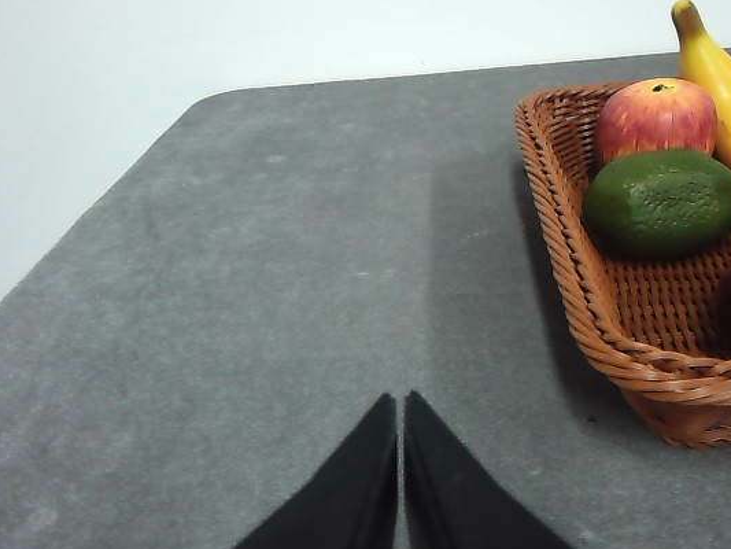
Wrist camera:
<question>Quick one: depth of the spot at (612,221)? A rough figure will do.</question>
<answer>314 millimeters.</answer>
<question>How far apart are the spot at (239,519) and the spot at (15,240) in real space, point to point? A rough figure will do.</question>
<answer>752 millimeters.</answer>
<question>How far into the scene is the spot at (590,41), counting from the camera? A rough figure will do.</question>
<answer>669 millimeters.</answer>
